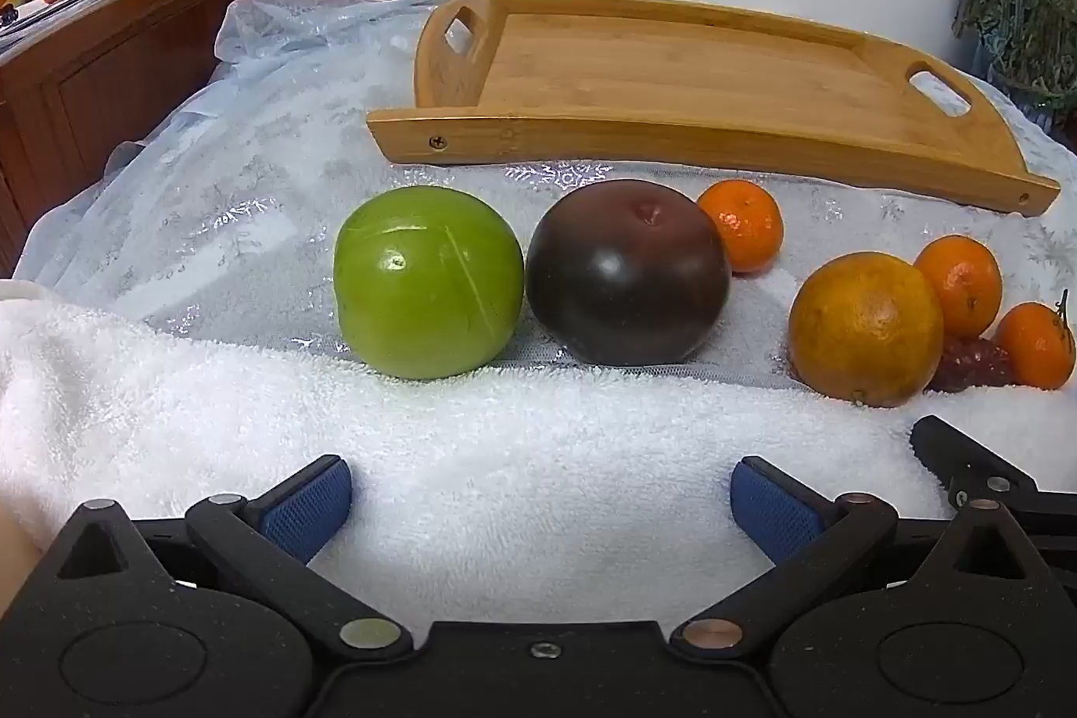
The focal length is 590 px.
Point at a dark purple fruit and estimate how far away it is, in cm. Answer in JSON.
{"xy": [628, 273], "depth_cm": 16.6}
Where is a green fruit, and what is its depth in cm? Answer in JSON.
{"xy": [429, 282], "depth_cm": 15.0}
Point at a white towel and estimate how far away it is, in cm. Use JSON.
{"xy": [470, 457], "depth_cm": 14.8}
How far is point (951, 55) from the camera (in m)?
0.674
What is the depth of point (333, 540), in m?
0.131
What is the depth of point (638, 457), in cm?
14.8
